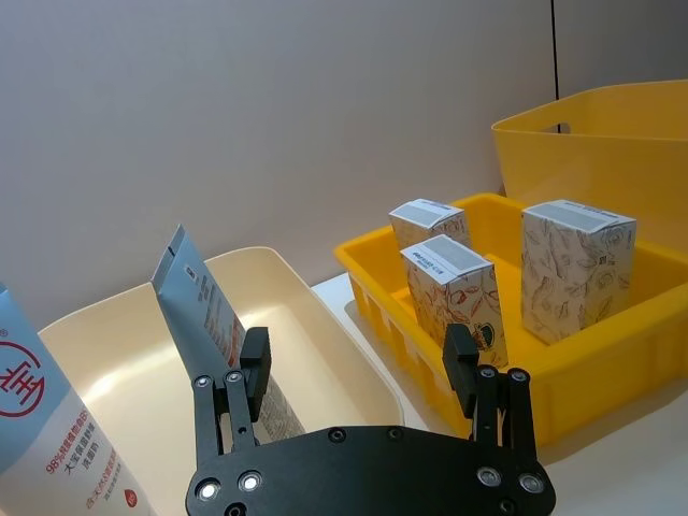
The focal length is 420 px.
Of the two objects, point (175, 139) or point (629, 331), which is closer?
point (629, 331)

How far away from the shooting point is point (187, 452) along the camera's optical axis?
0.320 metres

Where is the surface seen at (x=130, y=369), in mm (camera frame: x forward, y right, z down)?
(433, -219, 112)

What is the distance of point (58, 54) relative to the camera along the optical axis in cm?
35.8

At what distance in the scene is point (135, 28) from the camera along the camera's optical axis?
0.372 meters

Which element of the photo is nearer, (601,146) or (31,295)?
(601,146)

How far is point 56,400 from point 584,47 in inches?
26.80

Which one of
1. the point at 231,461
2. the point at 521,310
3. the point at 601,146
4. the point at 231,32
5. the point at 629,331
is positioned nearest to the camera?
the point at 231,461

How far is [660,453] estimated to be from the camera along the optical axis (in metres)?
0.232

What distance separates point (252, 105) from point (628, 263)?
1.164 feet

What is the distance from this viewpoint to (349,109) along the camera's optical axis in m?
0.466

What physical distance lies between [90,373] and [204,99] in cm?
29.6

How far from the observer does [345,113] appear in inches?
18.33

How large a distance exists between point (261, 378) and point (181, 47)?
35.2 cm

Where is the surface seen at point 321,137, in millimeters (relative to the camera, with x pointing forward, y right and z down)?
(465, -23, -135)

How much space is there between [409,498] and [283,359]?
0.959 feet

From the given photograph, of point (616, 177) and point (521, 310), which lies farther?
point (616, 177)

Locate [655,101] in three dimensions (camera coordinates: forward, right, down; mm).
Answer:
(511, 382, -194)

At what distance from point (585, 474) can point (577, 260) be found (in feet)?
0.404

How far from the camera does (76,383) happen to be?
0.410 m

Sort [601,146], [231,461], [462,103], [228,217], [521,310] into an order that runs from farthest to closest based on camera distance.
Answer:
1. [462,103]
2. [228,217]
3. [601,146]
4. [521,310]
5. [231,461]

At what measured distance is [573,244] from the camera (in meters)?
0.264

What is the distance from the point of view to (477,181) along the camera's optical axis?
0.561 meters
